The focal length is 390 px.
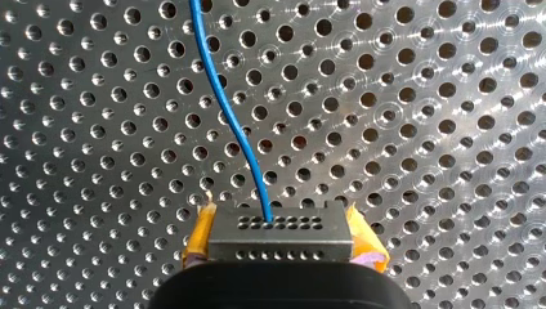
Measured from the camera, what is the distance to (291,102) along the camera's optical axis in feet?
0.708

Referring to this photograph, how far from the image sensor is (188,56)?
0.699ft

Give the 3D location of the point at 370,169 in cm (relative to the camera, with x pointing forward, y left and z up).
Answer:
(22.7, -5.6, -0.2)

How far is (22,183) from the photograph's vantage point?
0.254 m

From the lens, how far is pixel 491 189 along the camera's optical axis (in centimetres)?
22.1

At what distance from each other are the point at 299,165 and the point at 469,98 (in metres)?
0.097

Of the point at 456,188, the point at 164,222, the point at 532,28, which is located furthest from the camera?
the point at 164,222

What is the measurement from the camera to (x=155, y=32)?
0.213 meters

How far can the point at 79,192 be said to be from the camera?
0.827ft

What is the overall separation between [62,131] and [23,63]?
1.71 inches

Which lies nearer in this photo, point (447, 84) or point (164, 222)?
point (447, 84)

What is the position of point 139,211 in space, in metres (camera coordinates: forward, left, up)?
(0.252, 0.087, -0.030)

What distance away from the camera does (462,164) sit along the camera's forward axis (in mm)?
217

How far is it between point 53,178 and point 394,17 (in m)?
0.225

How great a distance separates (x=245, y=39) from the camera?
0.689 ft

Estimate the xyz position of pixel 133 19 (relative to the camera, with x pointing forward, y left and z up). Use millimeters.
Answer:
(211, 76, 79)

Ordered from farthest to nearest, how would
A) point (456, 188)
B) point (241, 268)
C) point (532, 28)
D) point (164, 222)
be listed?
point (164, 222) → point (456, 188) → point (532, 28) → point (241, 268)

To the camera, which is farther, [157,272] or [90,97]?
[157,272]

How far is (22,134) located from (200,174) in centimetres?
11.4

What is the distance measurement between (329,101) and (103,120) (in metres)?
0.134

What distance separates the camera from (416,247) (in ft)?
0.784

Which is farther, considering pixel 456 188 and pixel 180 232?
pixel 180 232
